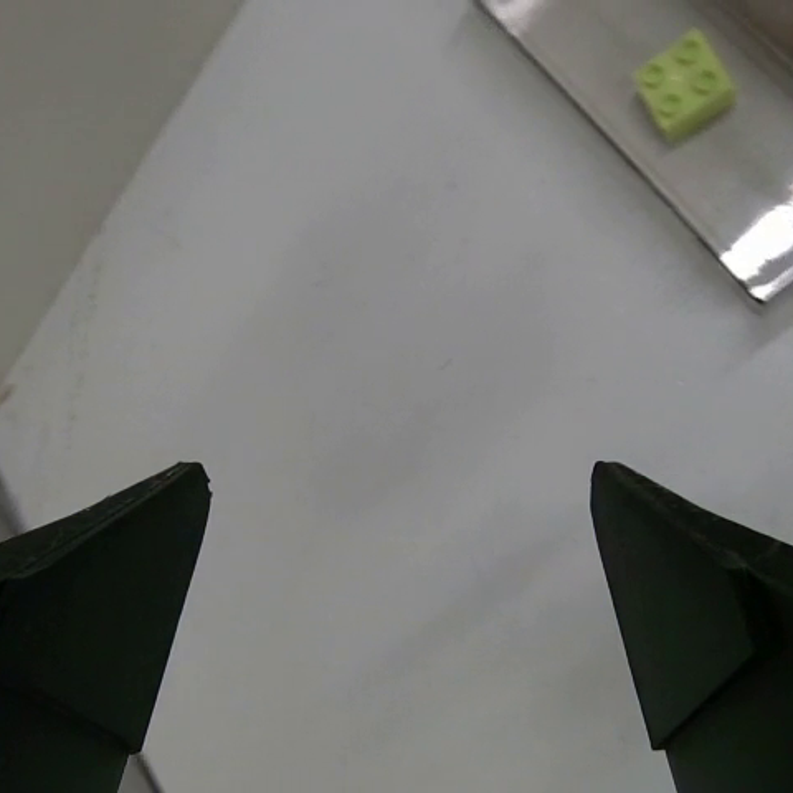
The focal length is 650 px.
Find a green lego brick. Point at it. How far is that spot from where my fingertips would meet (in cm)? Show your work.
Where the fingertips would meet: at (394, 476), depth ~ 14.9 cm
Green lego brick: at (684, 86), depth ~ 27.8 cm
Forward = object depth - fingertip depth = 27.8 - 14.9 = 12.9 cm
Right of the fingertips ~ 12.1 cm
Down from the fingertips ~ -15.5 cm
Total distance = sqrt(forward**2 + right**2 + down**2) = sqrt(12.9**2 + 12.1**2 + (-15.5)**2) = 23.5 cm
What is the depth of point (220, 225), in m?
0.434
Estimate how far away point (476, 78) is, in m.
0.345
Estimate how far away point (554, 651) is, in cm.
34.0
